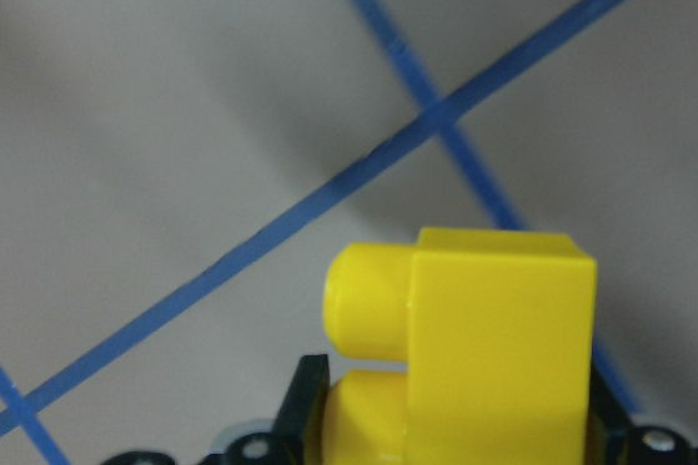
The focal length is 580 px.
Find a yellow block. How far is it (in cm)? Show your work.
Location: (487, 309)
Opposite edges: (337, 347), (589, 347)
Apparent span = 589 - 337 = 252 px
Physical span: about 5.9 cm
Distance = focal length * physical span / apparent span = 580 * 5.9 / 252 = 13.6 cm
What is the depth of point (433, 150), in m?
0.234
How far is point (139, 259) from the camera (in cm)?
24.8
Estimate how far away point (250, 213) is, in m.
0.243
